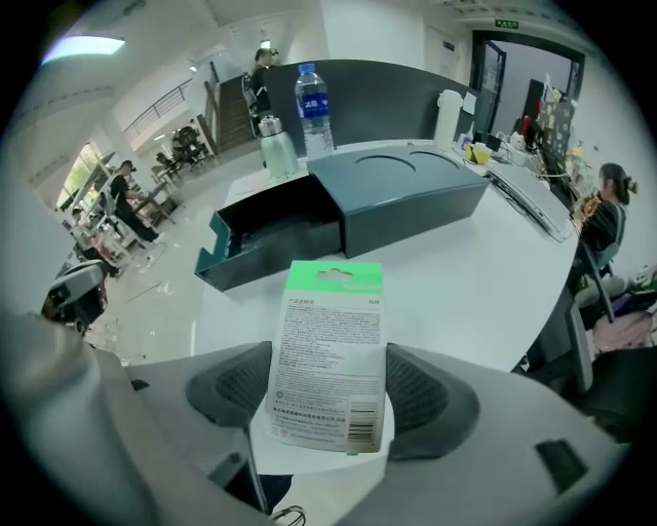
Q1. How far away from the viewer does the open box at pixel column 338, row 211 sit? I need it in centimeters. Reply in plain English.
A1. Measured from the camera, the open box at pixel column 338, row 211 is 14 centimeters away.

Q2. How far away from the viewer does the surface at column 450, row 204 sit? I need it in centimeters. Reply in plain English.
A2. Measured from the camera, the surface at column 450, row 204 is 16 centimeters away.

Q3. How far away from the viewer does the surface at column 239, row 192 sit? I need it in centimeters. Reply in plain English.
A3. Measured from the camera, the surface at column 239, row 192 is 33 centimeters away.

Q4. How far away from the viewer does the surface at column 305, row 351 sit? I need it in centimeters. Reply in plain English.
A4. Measured from the camera, the surface at column 305, row 351 is 10 centimeters away.

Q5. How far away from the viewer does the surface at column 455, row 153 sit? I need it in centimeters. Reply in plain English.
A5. Measured from the camera, the surface at column 455, row 153 is 37 centimeters away.

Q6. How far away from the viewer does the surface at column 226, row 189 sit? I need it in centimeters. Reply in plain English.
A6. Measured from the camera, the surface at column 226, row 189 is 207 centimeters away.

